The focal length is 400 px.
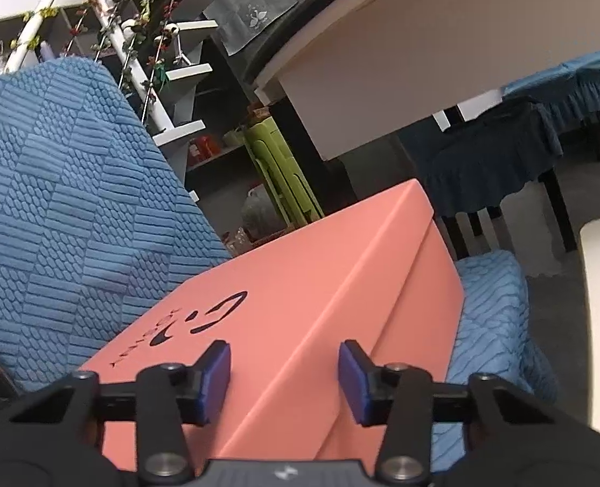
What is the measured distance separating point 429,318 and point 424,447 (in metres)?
0.213

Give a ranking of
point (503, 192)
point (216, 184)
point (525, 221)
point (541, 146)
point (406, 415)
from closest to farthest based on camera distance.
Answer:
1. point (406, 415)
2. point (541, 146)
3. point (503, 192)
4. point (525, 221)
5. point (216, 184)

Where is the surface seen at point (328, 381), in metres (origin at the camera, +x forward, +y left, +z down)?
(0.145, -0.011, 0.052)

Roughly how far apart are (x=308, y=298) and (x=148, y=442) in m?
0.129

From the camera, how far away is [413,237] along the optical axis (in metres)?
0.266

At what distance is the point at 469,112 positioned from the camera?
5.223 ft

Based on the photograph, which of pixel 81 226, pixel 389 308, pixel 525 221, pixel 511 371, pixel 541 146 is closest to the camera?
pixel 389 308

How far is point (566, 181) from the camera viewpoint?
139.1cm

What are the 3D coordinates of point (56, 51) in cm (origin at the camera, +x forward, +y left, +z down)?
(170.9, 130.8, -105.9)

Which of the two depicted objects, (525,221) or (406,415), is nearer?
(406,415)

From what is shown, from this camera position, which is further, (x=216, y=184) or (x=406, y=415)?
(x=216, y=184)

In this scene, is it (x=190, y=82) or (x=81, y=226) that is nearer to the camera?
(x=81, y=226)

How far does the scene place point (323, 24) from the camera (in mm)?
419

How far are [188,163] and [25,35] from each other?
4.425 ft

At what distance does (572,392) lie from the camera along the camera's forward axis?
0.607 metres

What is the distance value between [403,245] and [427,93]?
0.305 m

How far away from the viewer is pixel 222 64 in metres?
2.193

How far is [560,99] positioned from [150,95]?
5.301 ft

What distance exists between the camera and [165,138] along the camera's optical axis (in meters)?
1.254

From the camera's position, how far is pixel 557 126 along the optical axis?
1.454 metres

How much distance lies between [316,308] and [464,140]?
1041mm

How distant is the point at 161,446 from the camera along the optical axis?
6.0 cm

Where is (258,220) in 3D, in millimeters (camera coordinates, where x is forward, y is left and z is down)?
(2422, 252, -137)
